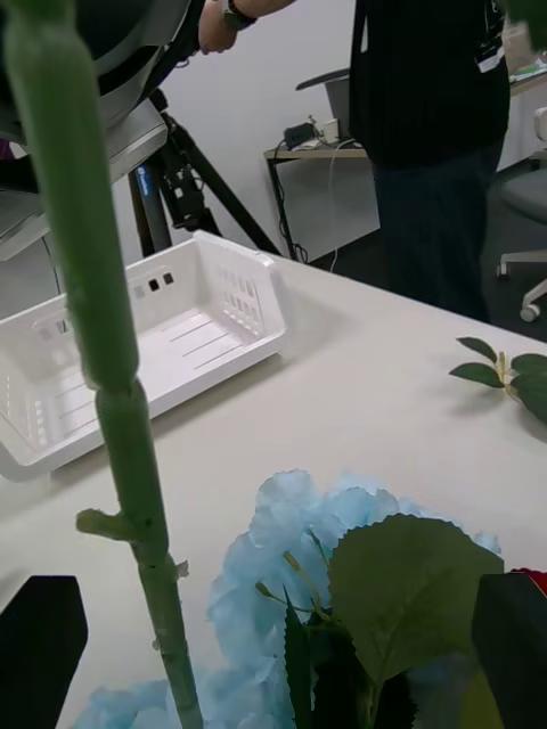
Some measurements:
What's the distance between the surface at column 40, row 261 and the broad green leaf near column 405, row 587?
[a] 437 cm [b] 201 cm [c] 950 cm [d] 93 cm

b

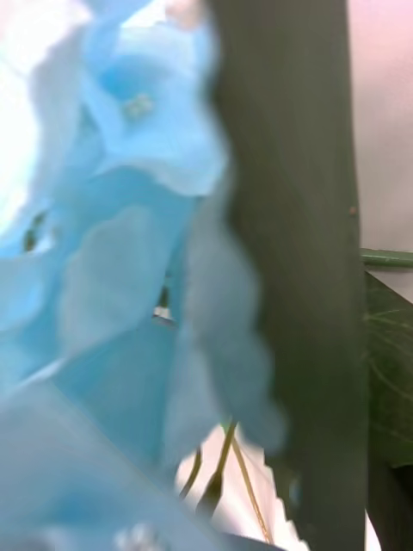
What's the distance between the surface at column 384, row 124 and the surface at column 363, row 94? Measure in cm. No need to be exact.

1 cm

